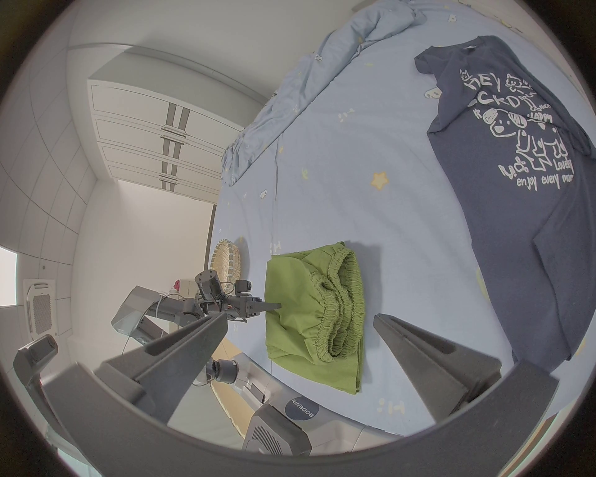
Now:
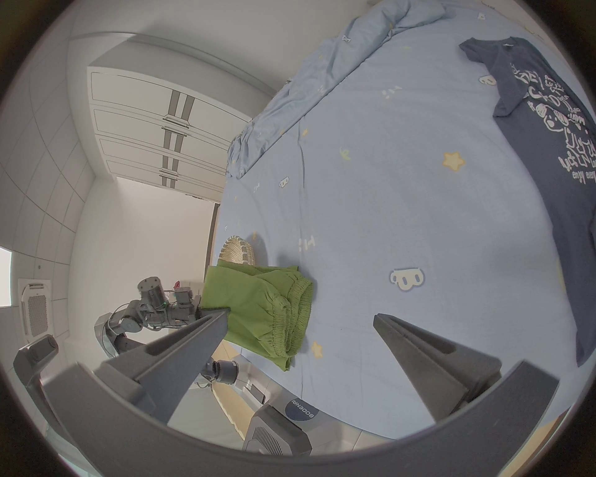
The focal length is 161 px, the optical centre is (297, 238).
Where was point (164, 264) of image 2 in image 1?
[165, 263]
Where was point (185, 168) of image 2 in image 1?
[184, 173]
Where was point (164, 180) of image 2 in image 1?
[164, 184]
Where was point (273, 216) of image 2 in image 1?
[254, 223]
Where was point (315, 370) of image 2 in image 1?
hidden
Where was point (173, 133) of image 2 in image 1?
[171, 142]
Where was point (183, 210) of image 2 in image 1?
[183, 212]
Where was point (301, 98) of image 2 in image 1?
[280, 116]
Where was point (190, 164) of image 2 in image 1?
[188, 169]
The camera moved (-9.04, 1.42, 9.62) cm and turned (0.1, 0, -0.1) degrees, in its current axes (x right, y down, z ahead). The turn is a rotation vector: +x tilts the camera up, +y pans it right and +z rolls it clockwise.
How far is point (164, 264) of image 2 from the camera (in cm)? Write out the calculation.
Same point in image 1: (165, 263)
Lens distortion: too large to triangulate
Depth by eye ≈ 268.0 cm
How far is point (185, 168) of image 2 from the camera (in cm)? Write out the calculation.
Same point in image 1: (184, 173)
Lens distortion: too large to triangulate
Depth by eye ≈ 151.7 cm
